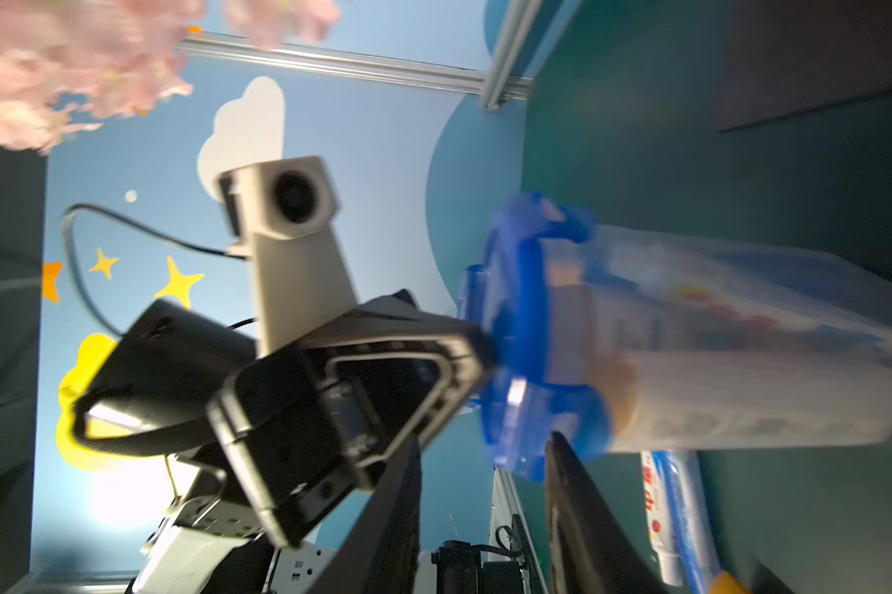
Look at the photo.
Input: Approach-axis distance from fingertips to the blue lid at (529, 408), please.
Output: 0.010 m
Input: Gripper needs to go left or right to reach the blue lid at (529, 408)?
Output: Right
